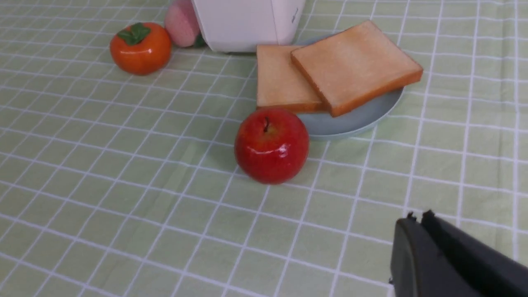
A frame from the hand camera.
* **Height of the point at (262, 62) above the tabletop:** 4.1 centimetres
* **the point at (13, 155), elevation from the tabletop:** 0.0 centimetres
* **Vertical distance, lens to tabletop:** 34.7 centimetres
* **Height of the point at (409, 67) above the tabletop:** 3.9 centimetres
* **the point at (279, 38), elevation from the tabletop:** 4.5 centimetres
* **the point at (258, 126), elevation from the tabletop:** 7.1 centimetres
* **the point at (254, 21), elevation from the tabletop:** 7.2 centimetres
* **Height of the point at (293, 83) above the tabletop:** 3.1 centimetres
